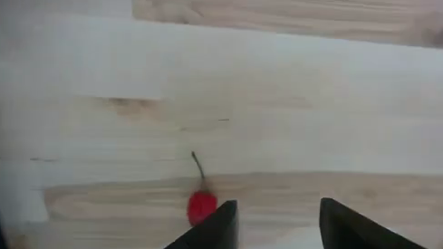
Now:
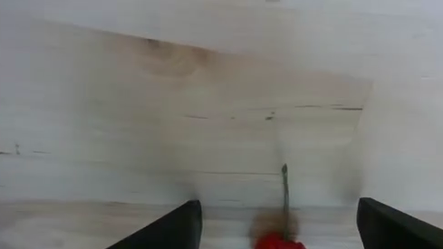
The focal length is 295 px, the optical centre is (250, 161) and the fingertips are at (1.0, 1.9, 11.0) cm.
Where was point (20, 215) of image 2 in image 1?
[60, 195]
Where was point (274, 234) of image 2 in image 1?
[197, 191]
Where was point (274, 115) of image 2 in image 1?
[186, 127]
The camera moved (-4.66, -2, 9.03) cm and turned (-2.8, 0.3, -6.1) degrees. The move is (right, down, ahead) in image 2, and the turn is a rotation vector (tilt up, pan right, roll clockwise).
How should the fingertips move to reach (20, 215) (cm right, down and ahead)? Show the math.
Same point in image 1: (60, 195)
Lens distortion: small
Without the rotation = (60, 195) rotated by (2.8, -0.3, 6.1) degrees = (57, 160)
Parallax in y = 160 - 215 = -55 px
Pixels from centre = 160 - 161 = -1 px
Depth = (focal length * move down - pixels from centre * move ahead) / parallax = (295 * (-2) - (-1) * 9.03) / (-55) = (-590 - (-9.03)) / (-55) = -580.97 / (-55) = 10.6 cm
Right of the camera = (x - centre x) * depth / focal length = (20 - 250) * 10.6 / 295 = -8.3 cm
Down from the camera = (y - centre y) * depth / focal length = (215 - 161) * 10.6 / 295 = 1.9 cm
From the fingertips = (right, down, depth) - fingertips = (-8.3, 1.9, 10.6) - (1.0, 1.9, 11.0) = (-9.3, 0.0, -0.4) cm
Would closing now pinch that exact spot? no
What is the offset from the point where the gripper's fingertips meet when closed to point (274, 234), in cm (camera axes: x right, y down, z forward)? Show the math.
Same point in image 1: (197, 191)
Lens distortion: small
Without the rotation = (197, 191) rotated by (2.8, -0.3, 6.1) degrees = (193, 171)
Parallax in x = 193 - 274 = -81 px
Pixels from centre = 193 - 250 = -57 px
Depth = (focal length * move right - pixels from centre * move ahead) / parallax = (295 * (-4.66) - (-57) * 9.03) / (-81) = (-1374.7 - (-514.71)) / (-81) = -859.99 / (-81) = 10.6 cm
Right of the camera = (x - centre x) * depth / focal length = (274 - 250) * 10.6 / 295 = 0.9 cm
Down from the camera = (y - centre y) * depth / focal length = (234 - 161) * 10.6 / 295 = 2.6 cm
From the fingertips = (right, down, depth) - fingertips = (0.9, 2.6, 10.6) - (1.0, 1.9, 11.0) = (-0.1, 0.7, -0.4) cm
Would closing now pinch that exact spot? yes
